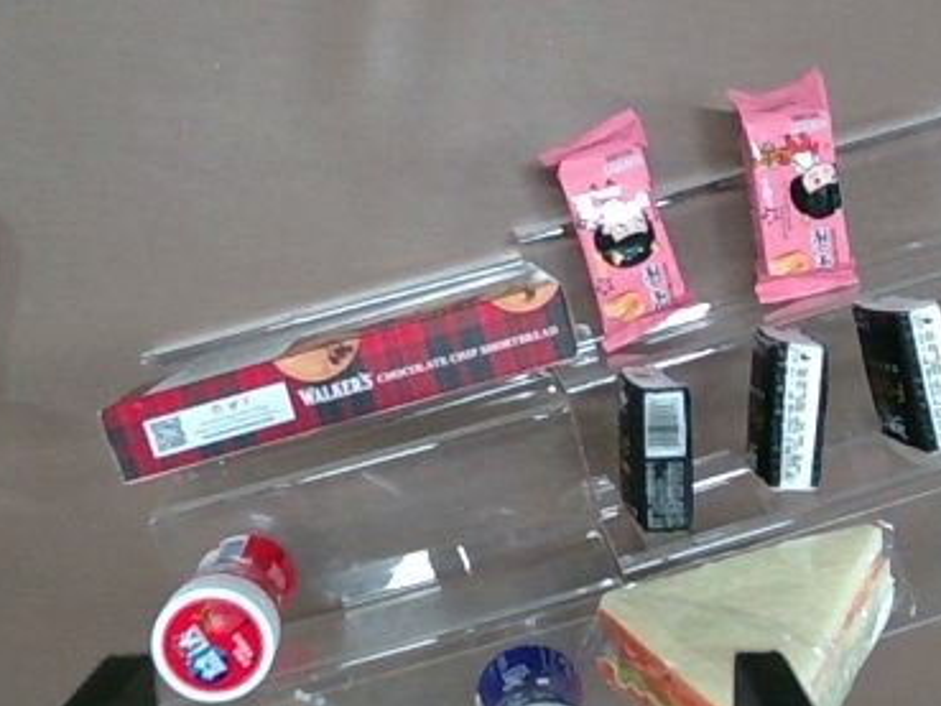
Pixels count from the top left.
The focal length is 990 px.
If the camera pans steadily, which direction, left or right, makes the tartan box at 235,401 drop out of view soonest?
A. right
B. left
A. right
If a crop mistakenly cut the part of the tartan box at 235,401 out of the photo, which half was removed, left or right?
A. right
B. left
B. left
